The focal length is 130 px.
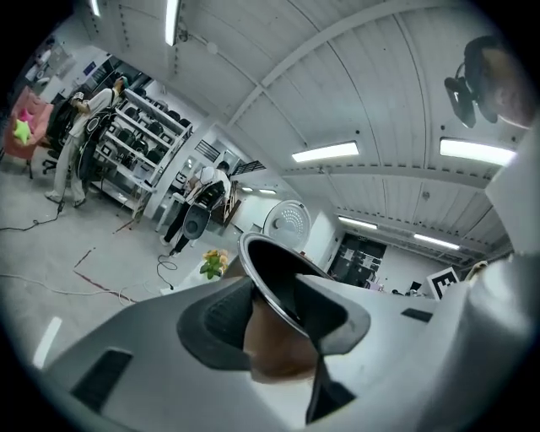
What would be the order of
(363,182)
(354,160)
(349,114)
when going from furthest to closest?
1. (363,182)
2. (354,160)
3. (349,114)

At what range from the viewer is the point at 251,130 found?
2675 millimetres

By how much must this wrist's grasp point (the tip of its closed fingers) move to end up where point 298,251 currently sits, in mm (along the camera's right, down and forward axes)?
(110, 123, 482)

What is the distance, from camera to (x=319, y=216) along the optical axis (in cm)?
378.3

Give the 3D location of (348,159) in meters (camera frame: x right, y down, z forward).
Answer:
(1.372, -1.024, 2.048)

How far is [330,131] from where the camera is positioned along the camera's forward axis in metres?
1.74

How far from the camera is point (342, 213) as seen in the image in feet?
12.89

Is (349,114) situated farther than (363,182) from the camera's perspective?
No

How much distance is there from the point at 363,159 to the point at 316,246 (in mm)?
2995

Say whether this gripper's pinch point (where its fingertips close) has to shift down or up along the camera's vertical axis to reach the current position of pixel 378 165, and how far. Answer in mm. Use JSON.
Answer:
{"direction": "up", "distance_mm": 890}

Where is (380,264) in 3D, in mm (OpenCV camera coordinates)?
(3878, 1831, 3663)

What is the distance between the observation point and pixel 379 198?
96.21 inches

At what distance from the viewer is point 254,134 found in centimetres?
278.6

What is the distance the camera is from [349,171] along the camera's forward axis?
213.4 centimetres

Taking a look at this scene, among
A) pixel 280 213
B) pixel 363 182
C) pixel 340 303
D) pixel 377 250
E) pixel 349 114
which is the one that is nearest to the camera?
pixel 340 303

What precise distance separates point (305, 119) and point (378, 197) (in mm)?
2336

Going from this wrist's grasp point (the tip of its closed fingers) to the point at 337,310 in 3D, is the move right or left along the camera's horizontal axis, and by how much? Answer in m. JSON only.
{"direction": "right", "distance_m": 0.030}

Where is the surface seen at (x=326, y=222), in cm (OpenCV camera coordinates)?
(175.4, 26.5, 407.1)

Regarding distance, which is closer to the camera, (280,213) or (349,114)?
(280,213)

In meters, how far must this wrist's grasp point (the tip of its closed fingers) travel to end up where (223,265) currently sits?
0.37

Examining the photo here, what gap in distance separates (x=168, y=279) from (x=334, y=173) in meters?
3.18

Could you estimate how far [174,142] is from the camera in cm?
183.4

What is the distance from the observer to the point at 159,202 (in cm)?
216.0

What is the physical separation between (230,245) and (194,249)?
1366mm

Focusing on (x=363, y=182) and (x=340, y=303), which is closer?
(x=340, y=303)

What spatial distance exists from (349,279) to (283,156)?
4.94 metres

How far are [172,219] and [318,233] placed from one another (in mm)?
4150
